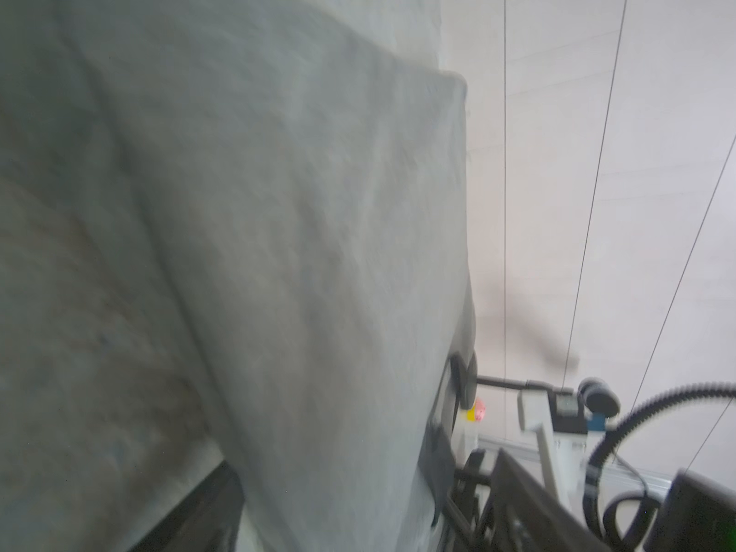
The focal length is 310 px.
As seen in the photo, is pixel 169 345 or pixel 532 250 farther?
pixel 532 250

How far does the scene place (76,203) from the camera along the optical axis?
0.069m

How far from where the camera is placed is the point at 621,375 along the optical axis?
607mm

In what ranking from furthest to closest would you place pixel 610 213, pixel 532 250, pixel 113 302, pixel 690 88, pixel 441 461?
pixel 532 250, pixel 610 213, pixel 690 88, pixel 441 461, pixel 113 302

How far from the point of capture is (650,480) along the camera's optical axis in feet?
2.353

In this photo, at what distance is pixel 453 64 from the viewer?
422 mm

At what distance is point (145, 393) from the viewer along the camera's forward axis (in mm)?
83

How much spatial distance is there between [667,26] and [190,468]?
55.6 cm

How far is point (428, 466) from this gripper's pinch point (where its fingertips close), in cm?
18.1

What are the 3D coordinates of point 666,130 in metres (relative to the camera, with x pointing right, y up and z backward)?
(0.377, 0.172, -0.392)

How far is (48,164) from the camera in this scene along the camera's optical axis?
66 mm

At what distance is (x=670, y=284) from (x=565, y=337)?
0.181 m

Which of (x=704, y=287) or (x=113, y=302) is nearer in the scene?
(x=113, y=302)

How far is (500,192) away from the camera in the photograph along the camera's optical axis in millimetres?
499

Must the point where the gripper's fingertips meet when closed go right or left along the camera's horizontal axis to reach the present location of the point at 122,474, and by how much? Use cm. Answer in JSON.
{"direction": "left", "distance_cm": 6.4}

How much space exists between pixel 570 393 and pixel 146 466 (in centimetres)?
32.5

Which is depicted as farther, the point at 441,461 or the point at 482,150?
the point at 482,150

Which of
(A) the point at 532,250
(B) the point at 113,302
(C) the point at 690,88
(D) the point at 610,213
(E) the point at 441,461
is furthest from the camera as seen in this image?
(A) the point at 532,250

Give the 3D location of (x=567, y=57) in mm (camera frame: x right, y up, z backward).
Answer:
(246, 252, -385)

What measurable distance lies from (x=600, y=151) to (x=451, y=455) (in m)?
0.424

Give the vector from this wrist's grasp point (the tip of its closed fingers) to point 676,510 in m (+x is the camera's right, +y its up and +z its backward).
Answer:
(0.220, -0.103, -0.119)

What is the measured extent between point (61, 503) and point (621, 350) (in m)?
0.754

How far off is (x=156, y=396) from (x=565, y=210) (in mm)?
555

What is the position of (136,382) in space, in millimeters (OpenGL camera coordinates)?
(-61, -26, -81)

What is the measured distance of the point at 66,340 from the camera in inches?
2.70

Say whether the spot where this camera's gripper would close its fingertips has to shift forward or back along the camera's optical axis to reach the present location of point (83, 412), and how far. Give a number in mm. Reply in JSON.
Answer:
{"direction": "back", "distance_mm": 23}

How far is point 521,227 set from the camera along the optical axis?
51.9cm
